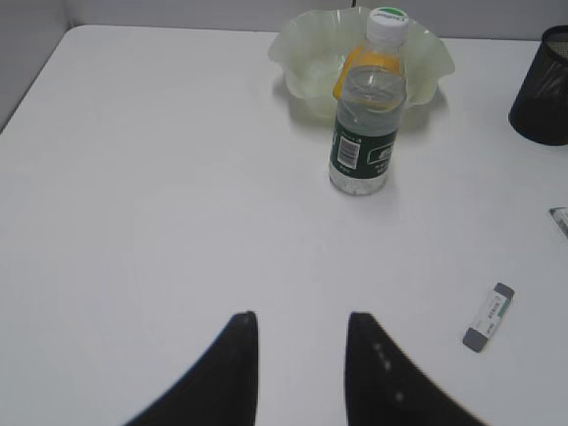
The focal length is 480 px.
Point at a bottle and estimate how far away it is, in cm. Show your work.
Location: (372, 98)
Edge pixels: (337, 97), (404, 104)
Span in pixels = sqrt((404 - 337)^2 + (104 - 97)^2) = 67 px
Physical span ≈ 5.7 cm
Distance from the camera = focal length * physical span / span in pixels = 480 * 5.7 / 67 = 40.8 cm
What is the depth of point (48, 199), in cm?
46.0
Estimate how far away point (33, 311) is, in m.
0.383
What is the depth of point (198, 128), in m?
0.538
